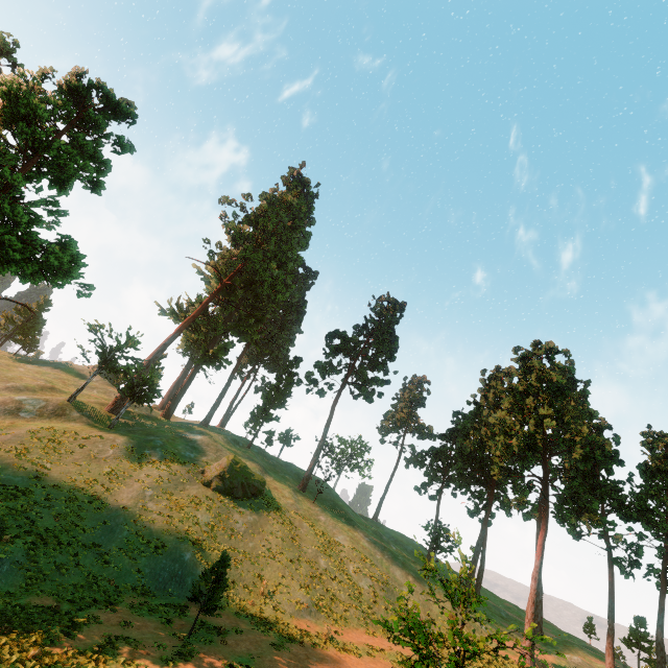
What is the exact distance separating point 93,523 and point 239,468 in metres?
12.7

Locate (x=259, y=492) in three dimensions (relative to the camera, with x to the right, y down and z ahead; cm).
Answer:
(-744, 1577, 3331)

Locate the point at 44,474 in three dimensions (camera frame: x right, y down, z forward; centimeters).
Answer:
(-2064, 1000, 2380)

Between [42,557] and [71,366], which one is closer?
[42,557]

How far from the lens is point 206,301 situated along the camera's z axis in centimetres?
4978

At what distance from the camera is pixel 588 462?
31688 mm

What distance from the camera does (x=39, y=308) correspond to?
2210 inches

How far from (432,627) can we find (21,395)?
148 feet

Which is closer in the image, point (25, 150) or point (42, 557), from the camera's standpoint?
point (25, 150)

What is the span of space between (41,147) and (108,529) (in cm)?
2190

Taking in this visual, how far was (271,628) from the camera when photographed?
19.6m

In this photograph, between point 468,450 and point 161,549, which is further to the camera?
point 468,450

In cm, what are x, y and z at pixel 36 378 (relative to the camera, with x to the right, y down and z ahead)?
(-3730, 555, 4181)

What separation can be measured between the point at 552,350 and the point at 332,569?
33.5m

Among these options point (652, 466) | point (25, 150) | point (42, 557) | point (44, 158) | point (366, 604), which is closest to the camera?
point (25, 150)

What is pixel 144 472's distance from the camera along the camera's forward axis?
28.8m

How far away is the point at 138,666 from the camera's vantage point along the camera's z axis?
1276cm

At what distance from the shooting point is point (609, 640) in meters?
30.8

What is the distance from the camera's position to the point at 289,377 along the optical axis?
177 feet

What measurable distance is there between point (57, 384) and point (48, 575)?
35005mm

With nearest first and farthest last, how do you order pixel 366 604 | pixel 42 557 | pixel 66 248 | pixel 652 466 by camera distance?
pixel 66 248
pixel 42 557
pixel 366 604
pixel 652 466

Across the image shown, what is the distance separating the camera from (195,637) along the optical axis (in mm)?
16328

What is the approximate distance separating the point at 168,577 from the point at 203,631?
4750mm
